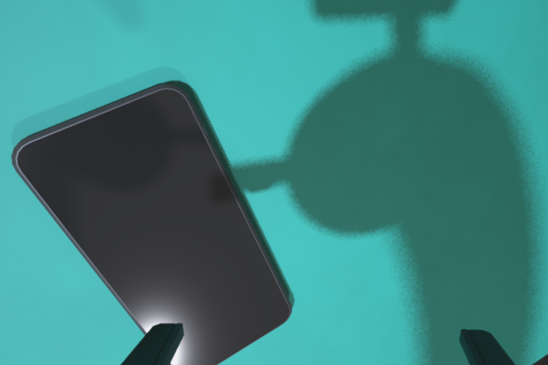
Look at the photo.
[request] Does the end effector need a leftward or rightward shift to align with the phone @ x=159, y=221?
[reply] left
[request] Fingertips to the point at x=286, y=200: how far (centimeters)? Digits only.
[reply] 10.4
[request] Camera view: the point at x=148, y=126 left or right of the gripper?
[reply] left
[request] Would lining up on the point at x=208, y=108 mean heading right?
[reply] no
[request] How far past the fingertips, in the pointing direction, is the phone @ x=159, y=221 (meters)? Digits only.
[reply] 0.067
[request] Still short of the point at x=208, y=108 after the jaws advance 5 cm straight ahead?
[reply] yes
